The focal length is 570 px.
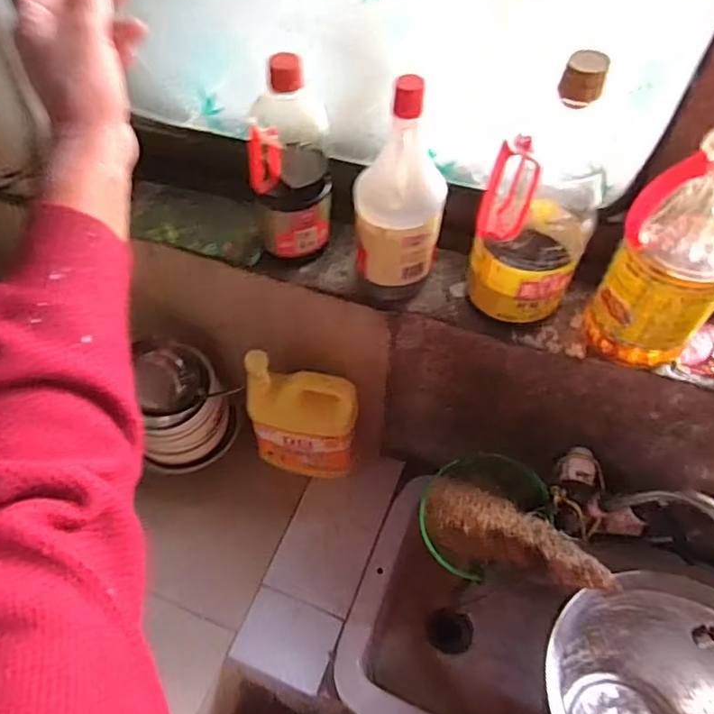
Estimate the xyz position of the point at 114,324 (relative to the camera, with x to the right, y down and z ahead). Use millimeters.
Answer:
(-159, -20, 362)

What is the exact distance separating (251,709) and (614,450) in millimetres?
737

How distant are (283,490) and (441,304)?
41.0 centimetres

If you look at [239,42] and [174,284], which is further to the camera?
[174,284]

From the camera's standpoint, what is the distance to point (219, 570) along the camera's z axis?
816 mm

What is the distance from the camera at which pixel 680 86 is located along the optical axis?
523 mm

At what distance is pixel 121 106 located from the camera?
374 mm

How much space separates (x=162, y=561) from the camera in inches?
30.86

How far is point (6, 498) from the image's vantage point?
0.278 m

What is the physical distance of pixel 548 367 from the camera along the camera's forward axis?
0.656 m

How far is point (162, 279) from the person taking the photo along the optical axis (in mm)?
762

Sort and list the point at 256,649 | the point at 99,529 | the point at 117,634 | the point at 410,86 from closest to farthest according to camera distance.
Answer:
the point at 117,634 < the point at 99,529 < the point at 410,86 < the point at 256,649

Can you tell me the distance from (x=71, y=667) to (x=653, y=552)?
709 mm

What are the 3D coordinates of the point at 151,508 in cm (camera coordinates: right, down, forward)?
(-30.4, 22.3, 79.2)

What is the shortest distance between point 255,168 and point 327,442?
1.150 feet

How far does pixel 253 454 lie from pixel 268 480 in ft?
0.154

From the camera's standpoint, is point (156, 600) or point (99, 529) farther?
point (156, 600)

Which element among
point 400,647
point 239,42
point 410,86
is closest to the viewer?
point 410,86

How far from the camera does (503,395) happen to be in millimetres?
720

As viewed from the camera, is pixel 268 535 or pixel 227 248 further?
pixel 268 535

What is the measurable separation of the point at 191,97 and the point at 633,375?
0.587m

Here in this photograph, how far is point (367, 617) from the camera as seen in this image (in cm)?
75.0

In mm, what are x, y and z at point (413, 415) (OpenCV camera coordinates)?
(76, 86, 809)
